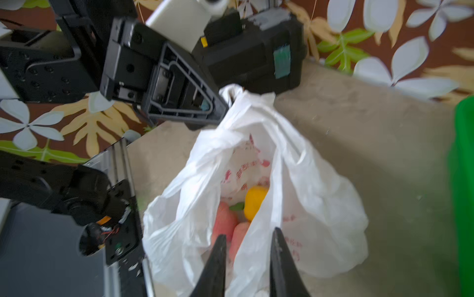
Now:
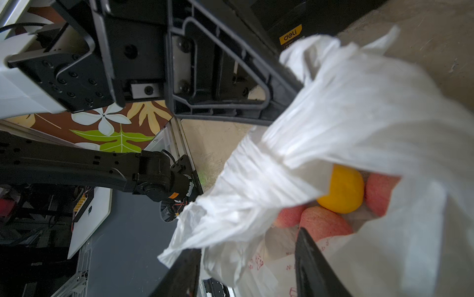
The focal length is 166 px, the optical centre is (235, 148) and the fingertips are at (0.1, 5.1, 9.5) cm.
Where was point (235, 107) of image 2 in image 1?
[192, 112]
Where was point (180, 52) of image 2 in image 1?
[162, 77]
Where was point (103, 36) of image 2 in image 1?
[116, 55]
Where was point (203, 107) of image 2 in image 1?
[171, 110]
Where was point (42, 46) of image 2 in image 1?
[12, 40]
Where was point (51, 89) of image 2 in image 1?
[13, 76]
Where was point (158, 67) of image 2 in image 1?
[144, 82]
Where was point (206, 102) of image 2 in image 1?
[173, 108]
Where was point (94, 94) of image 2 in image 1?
[61, 90]
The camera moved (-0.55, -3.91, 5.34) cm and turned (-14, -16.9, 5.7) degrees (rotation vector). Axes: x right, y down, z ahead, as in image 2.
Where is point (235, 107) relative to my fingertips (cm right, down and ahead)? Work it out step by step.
In image 1: (192, 112)
Lens distortion: small, but non-square pixels can throw off triangulation
Estimated depth ≈ 8.4 cm
Right of the camera ≈ 0.0 cm
Down from the camera ≈ -1.9 cm
Offset = (right, down, depth) − fingertips = (0.0, -1.9, 8.4) − (0.1, 5.1, 9.5) = (-0.1, -7.0, -1.1) cm
Between the fingers? no
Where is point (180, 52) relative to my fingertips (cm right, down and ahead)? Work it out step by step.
In image 1: (162, 77)
Lens distortion: small, but non-square pixels can throw off triangulation
Estimated depth ≈ 9.1 cm
Right of the camera ≈ -3.0 cm
Down from the camera ≈ -4.8 cm
Offset = (right, down, depth) − fingertips = (-3.0, -4.8, 9.1) − (0.1, 5.1, 9.5) = (-3.1, -9.9, -0.4) cm
Between the fingers? no
